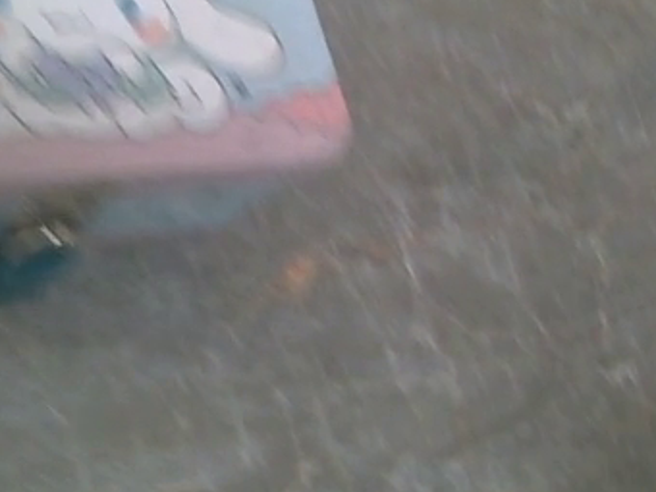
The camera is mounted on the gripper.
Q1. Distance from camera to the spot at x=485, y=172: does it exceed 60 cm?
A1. No

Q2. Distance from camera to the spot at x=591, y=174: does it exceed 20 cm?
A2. Yes

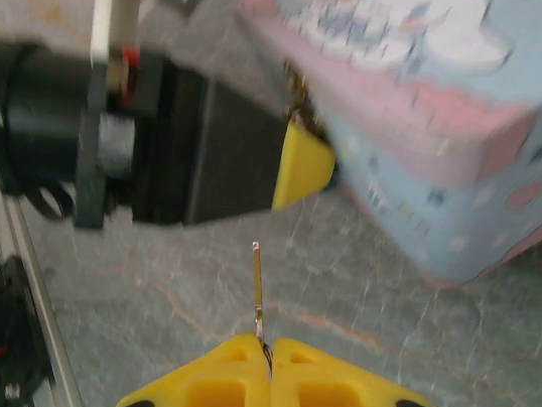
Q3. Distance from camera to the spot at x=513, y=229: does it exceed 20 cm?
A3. No

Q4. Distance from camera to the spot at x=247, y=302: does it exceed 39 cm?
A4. No

